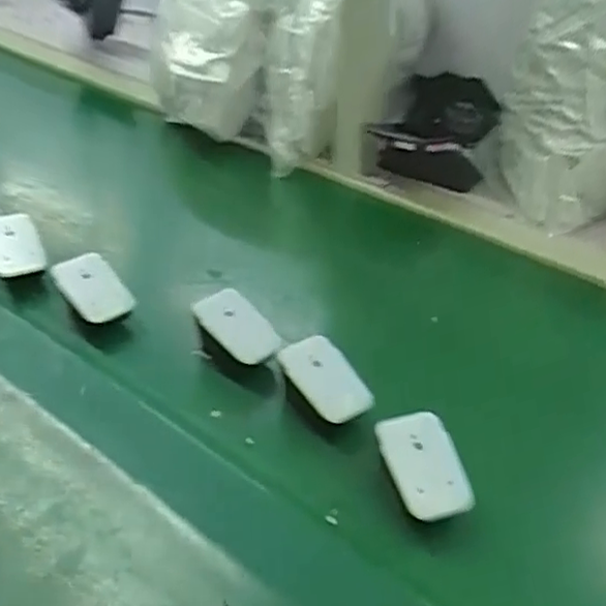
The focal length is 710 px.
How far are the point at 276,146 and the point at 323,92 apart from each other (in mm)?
92

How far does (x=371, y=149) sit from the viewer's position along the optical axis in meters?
0.758

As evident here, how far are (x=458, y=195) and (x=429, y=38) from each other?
17.0 centimetres

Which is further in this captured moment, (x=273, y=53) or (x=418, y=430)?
(x=273, y=53)

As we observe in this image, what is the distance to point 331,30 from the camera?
69.7 cm

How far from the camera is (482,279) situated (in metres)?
0.705

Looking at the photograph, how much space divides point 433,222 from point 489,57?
10.91 inches

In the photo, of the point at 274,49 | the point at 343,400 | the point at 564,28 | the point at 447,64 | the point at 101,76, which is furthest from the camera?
the point at 101,76

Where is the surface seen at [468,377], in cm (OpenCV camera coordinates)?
(18.7, 8.5, 79.6)

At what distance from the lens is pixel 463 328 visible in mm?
760

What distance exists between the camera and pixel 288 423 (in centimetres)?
50.6

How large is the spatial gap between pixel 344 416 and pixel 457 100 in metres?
0.510

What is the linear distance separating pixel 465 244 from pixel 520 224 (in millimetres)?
73

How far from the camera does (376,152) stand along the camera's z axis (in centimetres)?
76.3

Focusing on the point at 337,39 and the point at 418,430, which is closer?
the point at 418,430

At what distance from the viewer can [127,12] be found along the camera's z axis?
40.79 inches

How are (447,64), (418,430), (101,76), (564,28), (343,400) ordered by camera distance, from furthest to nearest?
(101,76)
(447,64)
(564,28)
(343,400)
(418,430)

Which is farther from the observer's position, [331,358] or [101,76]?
[101,76]

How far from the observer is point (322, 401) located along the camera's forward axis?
19.29 inches

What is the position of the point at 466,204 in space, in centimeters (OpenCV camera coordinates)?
(16.9, -10.1, 74.4)

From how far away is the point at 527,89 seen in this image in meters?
0.678

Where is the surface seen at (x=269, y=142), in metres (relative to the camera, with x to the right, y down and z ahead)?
(-0.037, -0.178, 0.816)

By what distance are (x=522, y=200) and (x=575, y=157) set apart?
7.5cm
